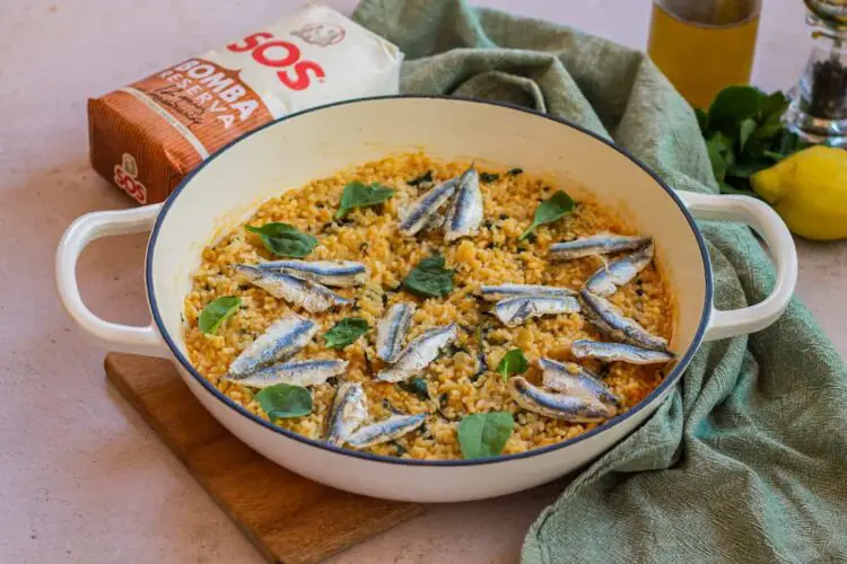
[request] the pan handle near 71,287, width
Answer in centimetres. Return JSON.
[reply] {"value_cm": 5.6}
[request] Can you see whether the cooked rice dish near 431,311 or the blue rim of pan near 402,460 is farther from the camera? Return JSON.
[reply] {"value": "cooked rice dish"}
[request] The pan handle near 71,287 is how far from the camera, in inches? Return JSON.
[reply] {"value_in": 34.1}
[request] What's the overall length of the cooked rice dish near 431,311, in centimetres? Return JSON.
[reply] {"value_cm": 27.2}
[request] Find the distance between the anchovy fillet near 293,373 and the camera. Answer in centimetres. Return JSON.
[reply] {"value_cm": 89.0}
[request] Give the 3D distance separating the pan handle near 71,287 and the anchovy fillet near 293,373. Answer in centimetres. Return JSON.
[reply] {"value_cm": 12.3}
